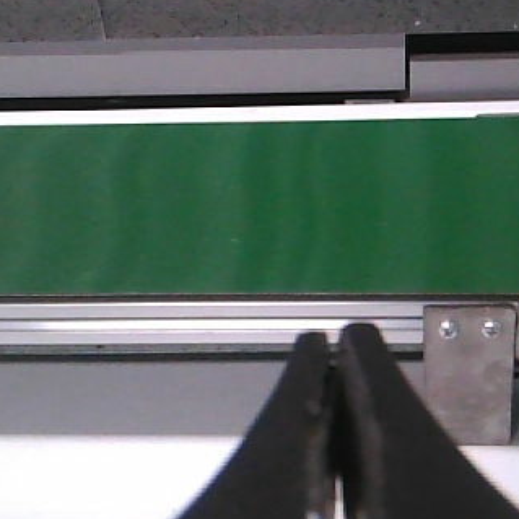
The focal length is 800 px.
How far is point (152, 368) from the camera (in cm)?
37.0
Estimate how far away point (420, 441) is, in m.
0.082
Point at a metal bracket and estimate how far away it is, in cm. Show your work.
Position in the image: (467, 339)
Opposite edges: (425, 374), (513, 374)
Size in pixels = 513 - 425 = 88 px
True size ≈ 3.3 cm
Distance = focal length · true size / size in pixels = 800 · 3.3 / 88 = 30.0 cm
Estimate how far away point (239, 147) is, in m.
0.404
